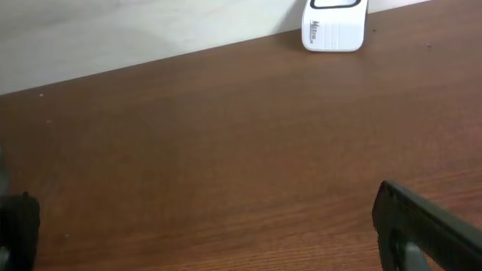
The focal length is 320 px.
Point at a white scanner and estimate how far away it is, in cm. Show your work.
Position in the image: (334, 15)
Edge pixels: (304, 10), (366, 13)
Apparent span = sqrt((366 - 304)**2 + (13 - 10)**2) = 62 px
Actual span ~ 8.9 cm
Depth = focal length * actual span / apparent span = 320 * 8.9 / 62 = 45.9 cm
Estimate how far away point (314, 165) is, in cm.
31.7
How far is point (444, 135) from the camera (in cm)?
31.0
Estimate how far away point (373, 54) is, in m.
0.466
